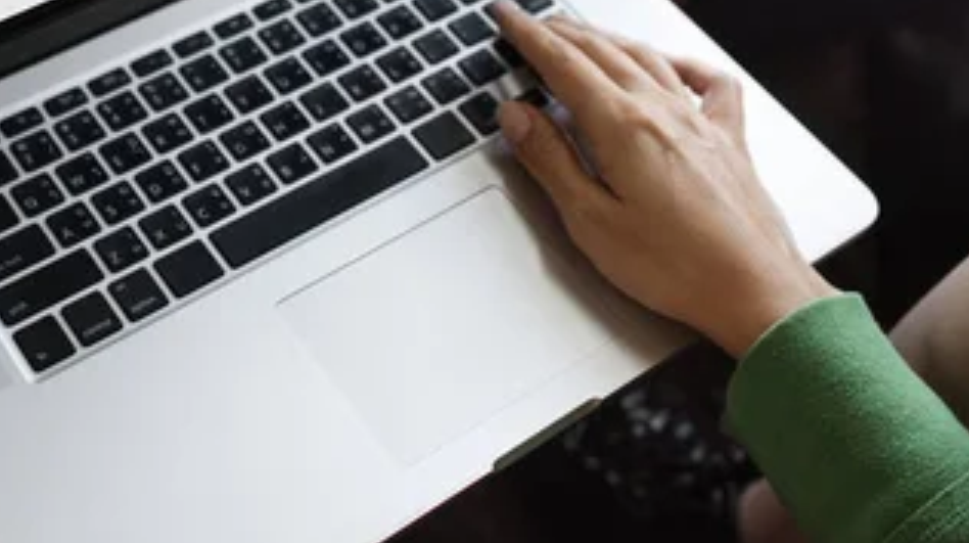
Query: Compute the depth of the laptop keyboard in camera coordinates. I need it in centimetres. No need to be exact.
Result: 94 cm.
Query: What's the distance to point x=75, y=406 from the camera position in centimetres? No need to be exact.
Result: 87 cm.
Query: How far does the keyboard key at x=317, y=200 lie from the point of view of this shot in centimetres? No need to be exact.
Result: 93 cm.
